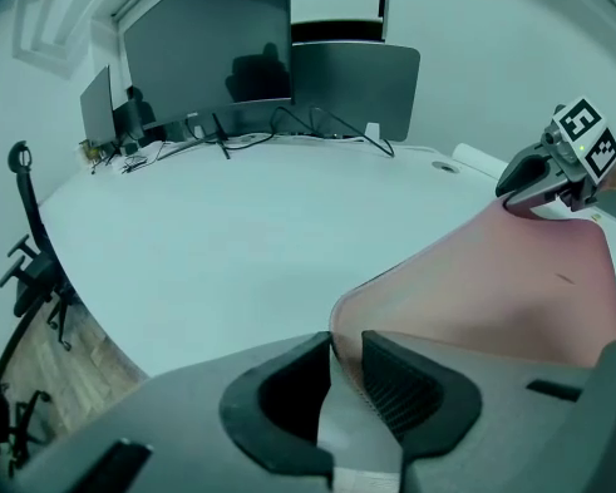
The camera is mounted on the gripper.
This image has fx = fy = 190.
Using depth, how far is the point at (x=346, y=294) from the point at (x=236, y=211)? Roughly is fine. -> approximately 19cm
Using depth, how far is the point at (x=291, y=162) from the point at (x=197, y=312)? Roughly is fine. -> approximately 32cm
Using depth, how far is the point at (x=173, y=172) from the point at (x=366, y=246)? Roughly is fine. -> approximately 49cm
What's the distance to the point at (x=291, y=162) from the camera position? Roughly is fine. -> approximately 37cm
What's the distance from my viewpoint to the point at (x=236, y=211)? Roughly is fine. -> approximately 25cm
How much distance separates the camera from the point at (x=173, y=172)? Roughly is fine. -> approximately 41cm
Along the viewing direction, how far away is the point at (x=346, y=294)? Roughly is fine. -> approximately 15cm
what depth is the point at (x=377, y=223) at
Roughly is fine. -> approximately 21cm
